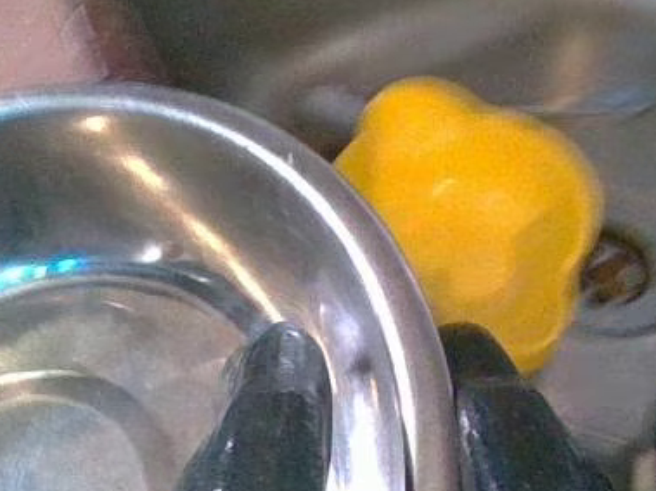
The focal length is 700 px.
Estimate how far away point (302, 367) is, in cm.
8.2
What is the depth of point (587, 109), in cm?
38.2
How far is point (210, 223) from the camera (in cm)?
13.2
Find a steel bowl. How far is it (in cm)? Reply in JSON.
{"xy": [19, 284], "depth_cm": 15.1}
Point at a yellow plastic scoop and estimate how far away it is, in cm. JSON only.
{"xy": [488, 201], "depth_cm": 29.7}
